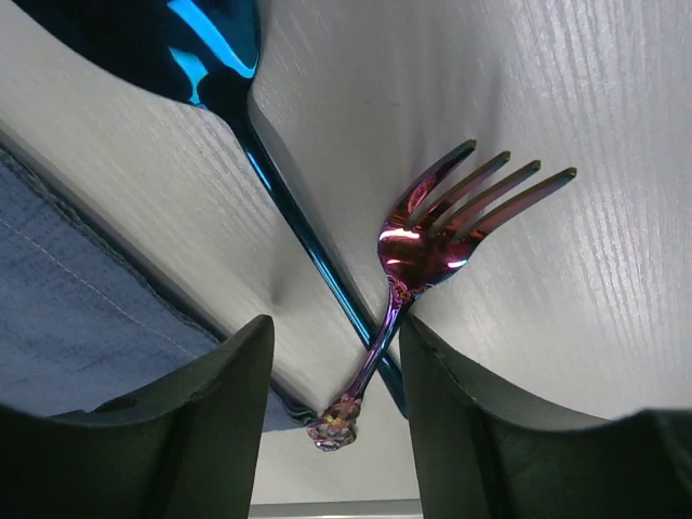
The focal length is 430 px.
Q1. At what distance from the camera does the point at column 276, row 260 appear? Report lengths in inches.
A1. 5.2in

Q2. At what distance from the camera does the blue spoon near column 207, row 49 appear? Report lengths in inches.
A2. 3.4in

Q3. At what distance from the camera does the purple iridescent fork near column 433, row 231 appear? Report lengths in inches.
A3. 4.3in

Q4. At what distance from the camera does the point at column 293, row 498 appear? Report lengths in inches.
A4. 12.4in

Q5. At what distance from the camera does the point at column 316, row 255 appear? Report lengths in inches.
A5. 5.0in

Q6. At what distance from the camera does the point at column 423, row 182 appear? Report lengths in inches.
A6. 4.1in

